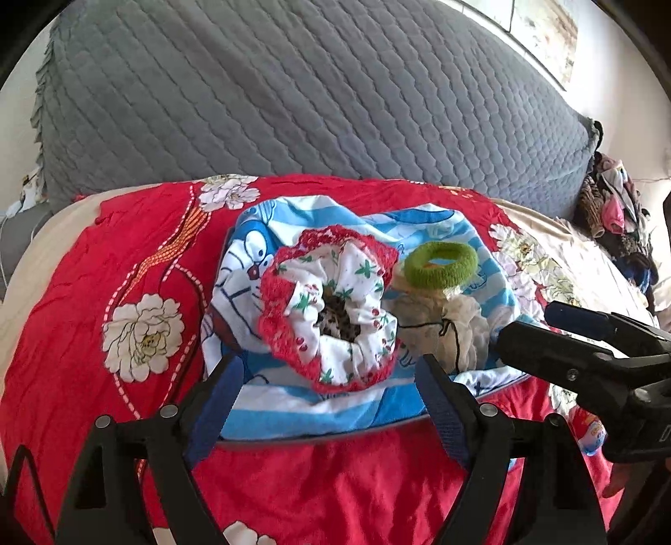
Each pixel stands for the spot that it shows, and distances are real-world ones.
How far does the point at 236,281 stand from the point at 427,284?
152mm

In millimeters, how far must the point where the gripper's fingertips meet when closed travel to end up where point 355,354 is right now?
46

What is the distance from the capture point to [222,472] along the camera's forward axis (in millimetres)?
138

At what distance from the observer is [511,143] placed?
57.3 cm

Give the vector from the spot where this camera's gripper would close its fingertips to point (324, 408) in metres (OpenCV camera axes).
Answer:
(-0.004, 0.036, 0.009)

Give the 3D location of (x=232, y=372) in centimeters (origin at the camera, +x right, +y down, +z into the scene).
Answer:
(-4.3, 3.7, 10.3)

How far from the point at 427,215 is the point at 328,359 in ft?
0.722

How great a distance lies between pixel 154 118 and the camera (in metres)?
0.333

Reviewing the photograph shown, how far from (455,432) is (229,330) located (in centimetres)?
15.0

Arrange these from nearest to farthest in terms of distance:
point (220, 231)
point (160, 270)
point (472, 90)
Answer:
point (160, 270), point (220, 231), point (472, 90)

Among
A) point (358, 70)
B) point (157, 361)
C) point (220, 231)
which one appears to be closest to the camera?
point (157, 361)

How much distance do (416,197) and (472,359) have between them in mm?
334

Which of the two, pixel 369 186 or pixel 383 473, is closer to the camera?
pixel 383 473

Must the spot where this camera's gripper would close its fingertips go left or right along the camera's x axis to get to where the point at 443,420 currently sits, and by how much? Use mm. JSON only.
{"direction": "right", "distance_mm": 41}

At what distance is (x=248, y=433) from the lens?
0.129 metres

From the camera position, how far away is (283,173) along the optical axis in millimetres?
501

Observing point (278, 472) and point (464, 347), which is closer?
point (278, 472)

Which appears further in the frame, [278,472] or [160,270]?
[160,270]

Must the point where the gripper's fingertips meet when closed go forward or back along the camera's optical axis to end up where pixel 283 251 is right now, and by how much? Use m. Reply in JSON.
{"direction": "forward", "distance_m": 0.050}

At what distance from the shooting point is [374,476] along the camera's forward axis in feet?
0.491

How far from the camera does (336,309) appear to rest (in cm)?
18.9

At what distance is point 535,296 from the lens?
0.301m

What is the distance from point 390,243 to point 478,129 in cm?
56.2

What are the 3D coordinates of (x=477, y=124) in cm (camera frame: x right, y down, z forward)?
(39.9, -44.5, 52.2)

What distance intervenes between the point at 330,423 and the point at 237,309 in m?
0.102

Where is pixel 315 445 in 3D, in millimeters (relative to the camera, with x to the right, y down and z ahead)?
(-12, 117, 166)

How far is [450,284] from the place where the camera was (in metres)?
0.197
